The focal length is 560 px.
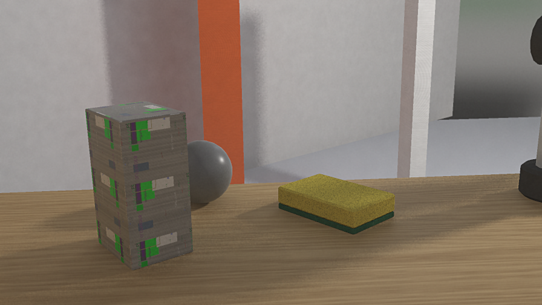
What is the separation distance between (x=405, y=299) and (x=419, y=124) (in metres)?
2.32

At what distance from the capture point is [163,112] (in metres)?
0.48

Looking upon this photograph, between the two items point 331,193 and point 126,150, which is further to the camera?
point 331,193

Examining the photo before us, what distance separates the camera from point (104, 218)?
508 mm

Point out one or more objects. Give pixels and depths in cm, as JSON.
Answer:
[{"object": "box", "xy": [140, 181], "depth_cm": 46.5}, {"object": "ball", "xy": [207, 171], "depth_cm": 60.0}, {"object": "sponge", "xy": [337, 203], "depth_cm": 55.7}]

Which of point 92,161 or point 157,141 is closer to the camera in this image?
point 157,141

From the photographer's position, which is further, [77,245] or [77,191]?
[77,191]

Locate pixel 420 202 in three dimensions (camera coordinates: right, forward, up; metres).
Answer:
(0.168, 0.629, -0.056)

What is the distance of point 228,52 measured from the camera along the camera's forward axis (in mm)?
2652

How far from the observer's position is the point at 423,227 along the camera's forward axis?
0.56m

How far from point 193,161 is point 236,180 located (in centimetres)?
222.1

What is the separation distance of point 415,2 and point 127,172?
2.33 meters

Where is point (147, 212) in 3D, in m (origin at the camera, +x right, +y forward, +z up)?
(-0.104, 0.475, -0.050)

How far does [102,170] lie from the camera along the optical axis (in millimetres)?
492

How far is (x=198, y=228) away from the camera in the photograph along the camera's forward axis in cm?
56.6

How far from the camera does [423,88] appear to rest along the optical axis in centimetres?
260.6

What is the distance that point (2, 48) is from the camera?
258.1 centimetres

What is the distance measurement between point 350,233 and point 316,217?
0.146ft
